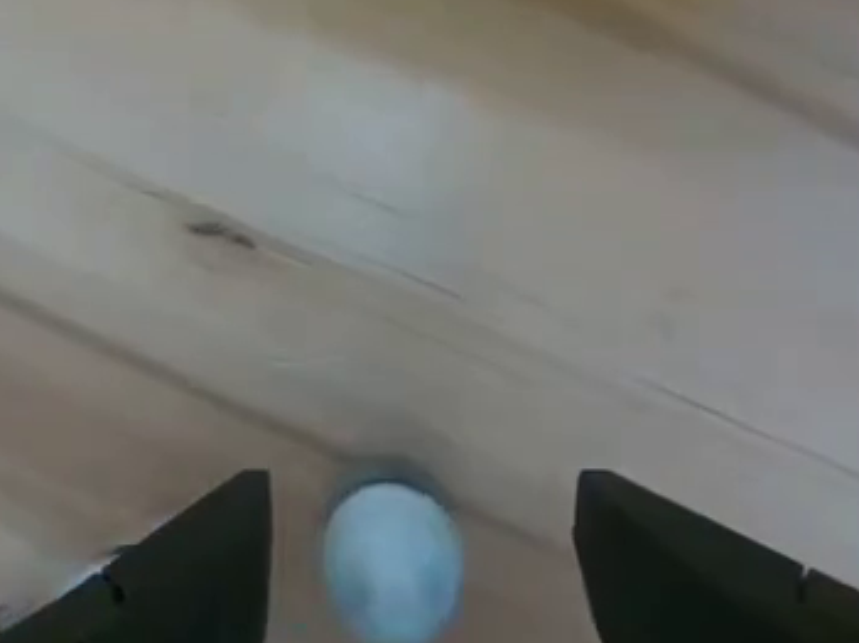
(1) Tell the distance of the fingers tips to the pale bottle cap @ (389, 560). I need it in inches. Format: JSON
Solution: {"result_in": 0.4}
